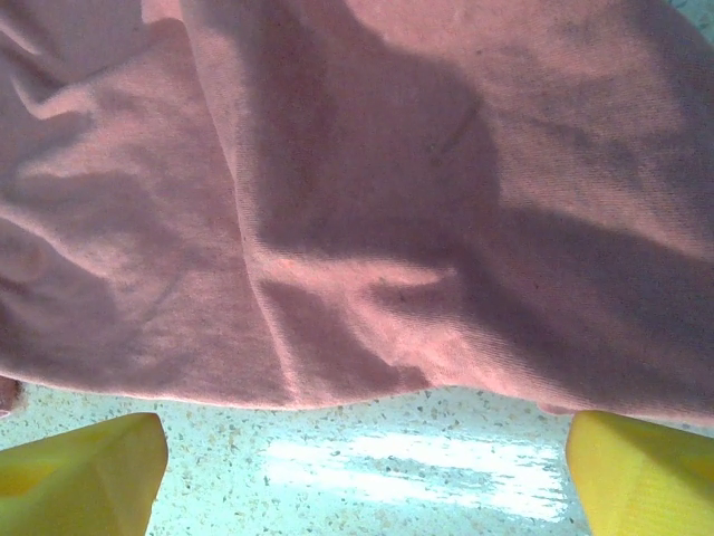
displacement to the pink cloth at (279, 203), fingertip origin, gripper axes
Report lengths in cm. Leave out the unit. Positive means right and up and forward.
(-3.3, 2.0, 9.8)
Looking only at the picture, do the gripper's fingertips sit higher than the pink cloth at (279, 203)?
no
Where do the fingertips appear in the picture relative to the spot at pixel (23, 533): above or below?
above
